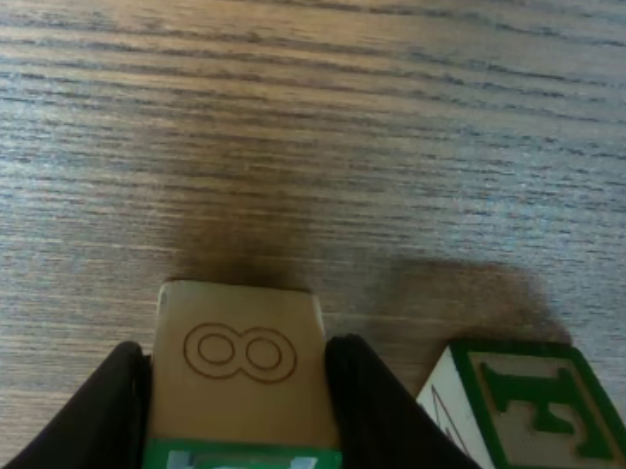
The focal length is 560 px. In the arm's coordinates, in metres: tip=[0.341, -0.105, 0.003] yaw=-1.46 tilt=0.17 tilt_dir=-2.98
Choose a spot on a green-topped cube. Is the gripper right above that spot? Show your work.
Green-topped cube: at (239, 351)
Spot straight below the gripper: (235, 369)
Error right in the picture ≈ 0.001 m
Error up in the picture ≈ 0.007 m
Picture right, in the arm's axes = (cos(yaw), sin(yaw)) = (cos(-1.46), sin(-1.46)) = (0.111, -0.994)
Picture up, in the arm's axes = (-sin(yaw), cos(yaw)) = (0.994, 0.111)
Move = error right × picture right + error up × picture up = 0.001 × (0.111, -0.994) + 0.007 × (0.994, 0.111) = (0.007, 0.000) m
Goal = tip + move = (0.341, -0.105) + (0.007, 0.000) = (0.348, -0.105) m
Length of the move = √(0.007² + 0.000²) = 0.007 m
Lined up (within 0.02 m)? 0.007 < 0.02, so yes
